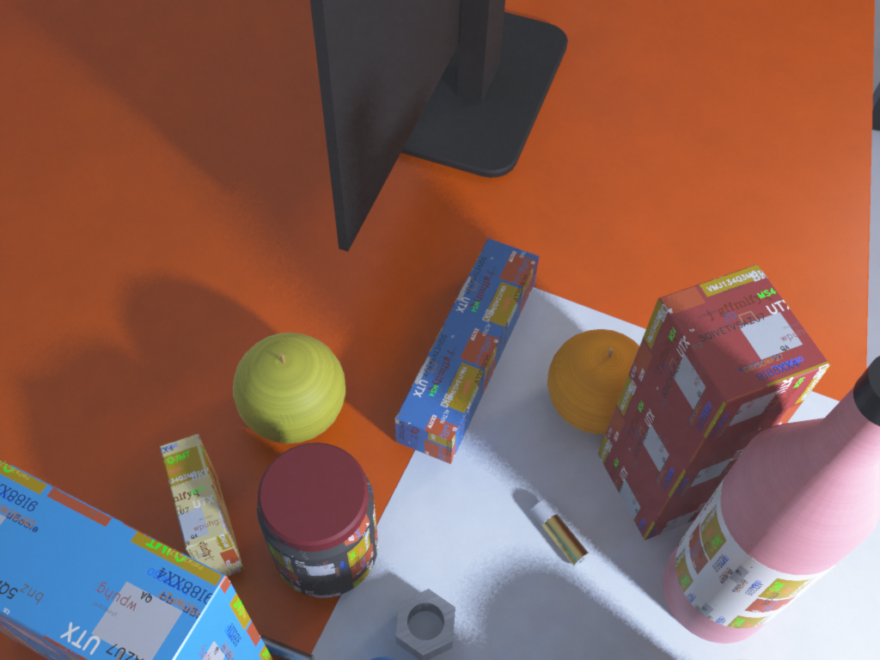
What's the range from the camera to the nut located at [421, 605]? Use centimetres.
63.4 centimeters

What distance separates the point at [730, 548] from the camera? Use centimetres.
53.3 centimeters

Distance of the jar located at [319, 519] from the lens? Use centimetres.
57.1 centimeters

